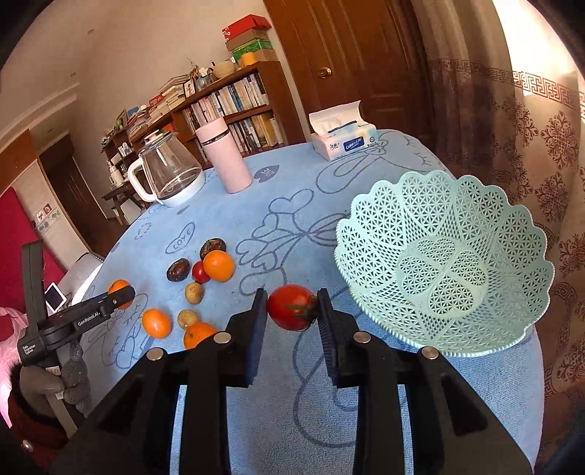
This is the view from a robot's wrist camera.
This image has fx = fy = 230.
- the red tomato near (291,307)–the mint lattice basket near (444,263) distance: 176 mm
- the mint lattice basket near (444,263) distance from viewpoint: 188 mm
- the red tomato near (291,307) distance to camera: 110 mm
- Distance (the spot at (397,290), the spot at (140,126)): 2138 mm
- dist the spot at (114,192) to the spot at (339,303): 2796 mm
